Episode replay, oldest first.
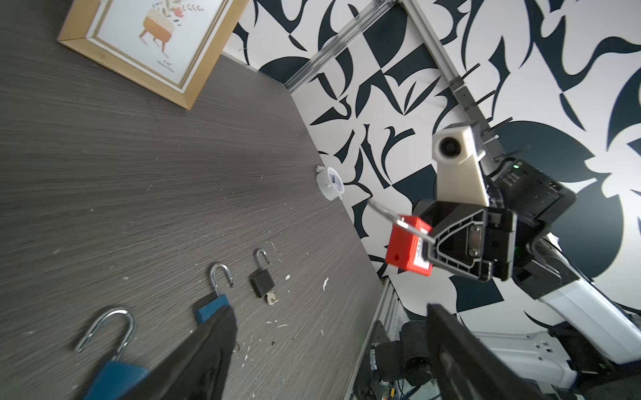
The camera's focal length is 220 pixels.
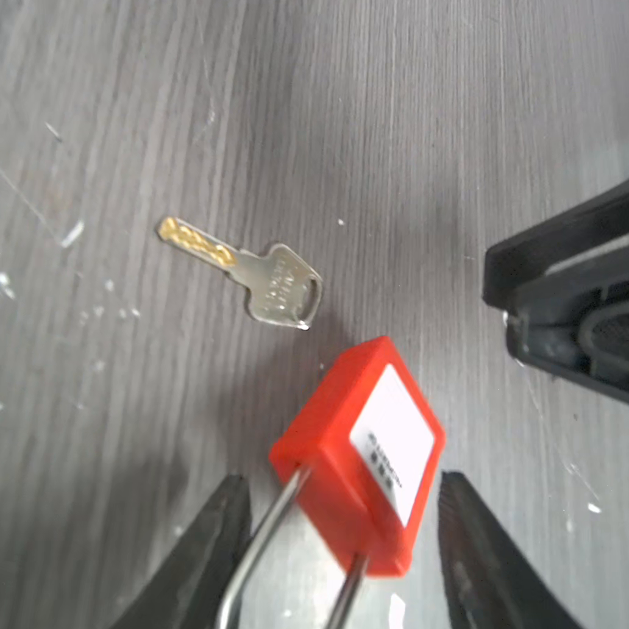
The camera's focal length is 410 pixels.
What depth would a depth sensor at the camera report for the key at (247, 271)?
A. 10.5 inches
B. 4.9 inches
B. 4.9 inches
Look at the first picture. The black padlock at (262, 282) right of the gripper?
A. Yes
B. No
B. No
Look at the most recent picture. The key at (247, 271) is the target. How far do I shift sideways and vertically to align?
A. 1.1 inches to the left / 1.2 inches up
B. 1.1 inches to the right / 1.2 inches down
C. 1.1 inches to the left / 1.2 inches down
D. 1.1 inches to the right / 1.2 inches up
A. 1.1 inches to the left / 1.2 inches up
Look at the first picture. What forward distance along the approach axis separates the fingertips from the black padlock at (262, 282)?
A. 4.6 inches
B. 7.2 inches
B. 7.2 inches
